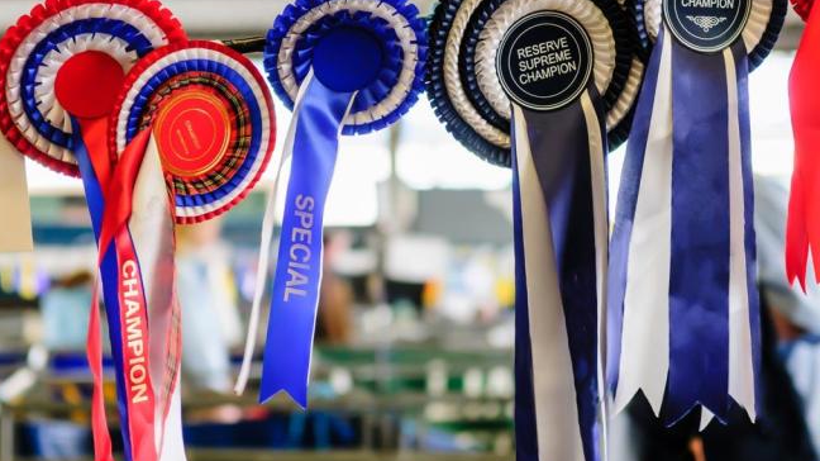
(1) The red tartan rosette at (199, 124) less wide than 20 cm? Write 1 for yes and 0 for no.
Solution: 1
